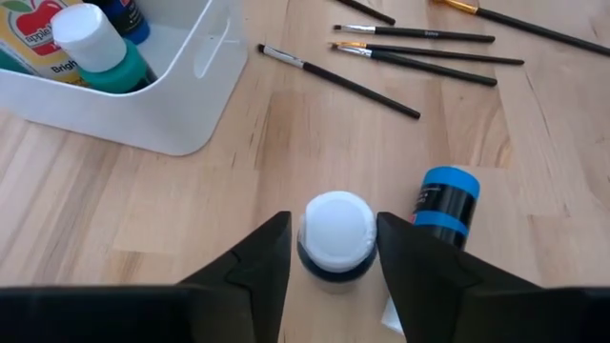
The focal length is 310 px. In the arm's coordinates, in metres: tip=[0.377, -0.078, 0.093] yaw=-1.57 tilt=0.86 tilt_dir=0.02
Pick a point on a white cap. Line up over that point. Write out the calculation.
White cap: at (335, 238)
Where the gripper would land: (336, 228)
Offset right in the picture ≈ 0.000 m
Offset up in the picture ≈ -0.006 m
Picture right, in the arm's axes = (cos(yaw), sin(yaw)) = (cos(-1.57), sin(-1.57)) = (0.001, -1.000)
Picture up, in the arm's axes = (-sin(yaw), cos(yaw)) = (1.000, 0.001)
Move = offset right · picture right + offset up · picture up = 0.000 · (0.001, -1.000) + (-0.006) · (1.000, 0.001) = (-0.006, 0.000) m
Target = tip + move = (0.377, -0.078) + (-0.006, 0.000) = (0.371, -0.078) m
Length of the move = √((-0.006)² + 0.000²) = 0.006 m
Lined up before the move (within 0.02 m)? 0.006 < 0.02, so yes
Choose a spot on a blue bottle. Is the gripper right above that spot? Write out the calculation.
Blue bottle: at (447, 200)
Where the gripper would land: (336, 228)
Offset right in the picture ≈ 0.068 m
Offset up in the picture ≈ 0.036 m
Picture right, in the arm's axes = (cos(yaw), sin(yaw)) = (cos(-1.57), sin(-1.57)) = (0.001, -1.000)
Picture up, in the arm's axes = (-sin(yaw), cos(yaw)) = (1.000, 0.001)
Move = offset right · picture right + offset up · picture up = 0.068 · (0.001, -1.000) + 0.036 · (1.000, 0.001) = (0.036, -0.068) m
Target = tip + move = (0.377, -0.078) + (0.036, -0.068) = (0.413, -0.146) m
Length of the move = √(0.036² + (-0.068)²) = 0.077 m
Lined up (within 0.02 m)? 0.077 ≥ 0.02, so no
